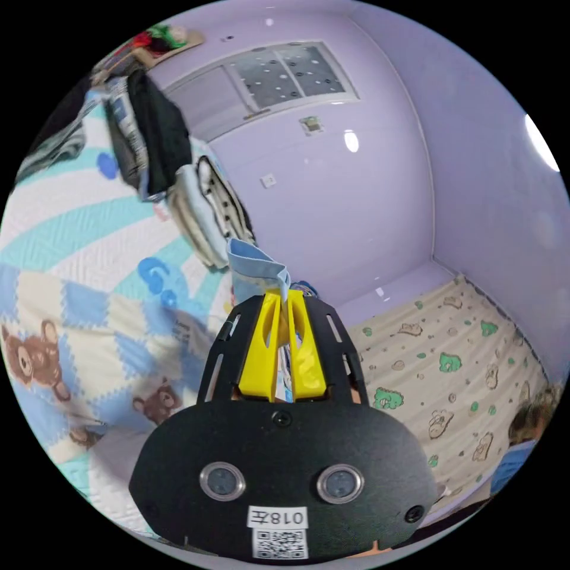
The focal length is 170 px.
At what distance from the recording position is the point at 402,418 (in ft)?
3.126

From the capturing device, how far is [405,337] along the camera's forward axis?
1.499m

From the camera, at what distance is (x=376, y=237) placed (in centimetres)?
188.8

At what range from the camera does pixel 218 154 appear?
1.188 metres

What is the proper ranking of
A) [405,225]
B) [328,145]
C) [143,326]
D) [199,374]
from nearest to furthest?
[143,326] → [199,374] → [328,145] → [405,225]

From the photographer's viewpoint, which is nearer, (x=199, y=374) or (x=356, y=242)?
(x=199, y=374)

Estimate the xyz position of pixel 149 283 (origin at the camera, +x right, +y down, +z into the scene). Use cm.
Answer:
(-30.5, -1.4, 29.5)

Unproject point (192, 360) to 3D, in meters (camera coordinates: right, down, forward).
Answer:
(-0.222, 0.166, 0.333)

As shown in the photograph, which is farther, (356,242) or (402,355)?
(356,242)

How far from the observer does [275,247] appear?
1.809 m

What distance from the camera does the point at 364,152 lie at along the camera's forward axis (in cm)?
130.5

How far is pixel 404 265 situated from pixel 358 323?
122.6 centimetres

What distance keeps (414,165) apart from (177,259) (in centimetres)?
258.5

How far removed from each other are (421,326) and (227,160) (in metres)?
2.648

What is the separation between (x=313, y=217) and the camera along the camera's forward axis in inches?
66.18

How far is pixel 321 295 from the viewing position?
2269 millimetres

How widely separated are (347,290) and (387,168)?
5.508 ft

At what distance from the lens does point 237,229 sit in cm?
58.3

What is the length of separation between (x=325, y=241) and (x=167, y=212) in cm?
168.2

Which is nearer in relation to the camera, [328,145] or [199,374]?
[199,374]

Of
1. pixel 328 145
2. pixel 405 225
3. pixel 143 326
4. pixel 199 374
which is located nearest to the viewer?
pixel 143 326

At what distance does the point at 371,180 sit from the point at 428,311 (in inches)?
65.17

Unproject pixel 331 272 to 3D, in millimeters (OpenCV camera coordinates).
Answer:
(569, -220, 2097)
